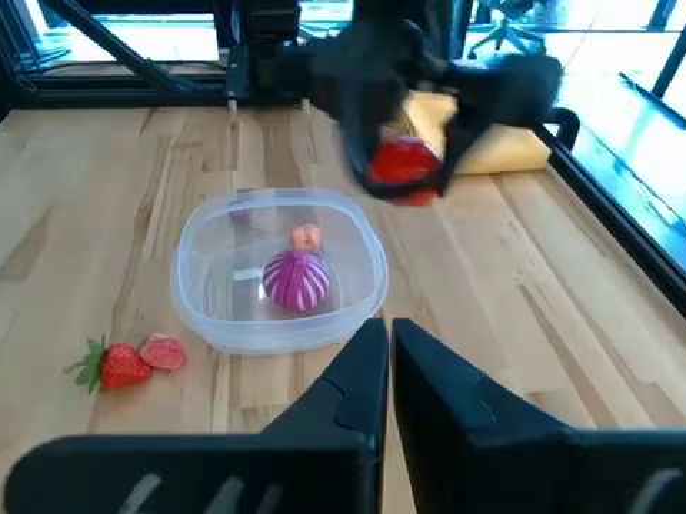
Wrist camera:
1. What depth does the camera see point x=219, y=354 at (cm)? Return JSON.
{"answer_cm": 37}
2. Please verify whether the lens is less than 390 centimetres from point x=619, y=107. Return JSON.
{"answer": true}
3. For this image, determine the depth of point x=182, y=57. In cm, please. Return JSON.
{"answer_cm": 79}
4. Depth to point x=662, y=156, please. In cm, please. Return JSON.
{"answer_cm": 260}
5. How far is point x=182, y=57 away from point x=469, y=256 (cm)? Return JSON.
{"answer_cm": 62}
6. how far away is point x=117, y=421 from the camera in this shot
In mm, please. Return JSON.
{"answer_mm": 323}
